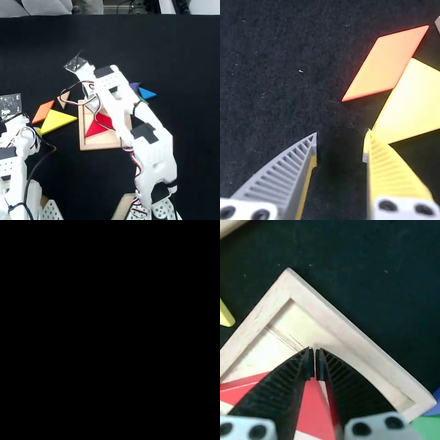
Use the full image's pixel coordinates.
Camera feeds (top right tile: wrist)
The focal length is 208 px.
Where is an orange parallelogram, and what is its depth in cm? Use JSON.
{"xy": [386, 62], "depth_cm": 14.1}
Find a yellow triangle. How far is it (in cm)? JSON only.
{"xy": [429, 105], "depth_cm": 13.4}
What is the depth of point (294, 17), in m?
0.148
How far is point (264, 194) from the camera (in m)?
0.082
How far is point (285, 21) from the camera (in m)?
0.148
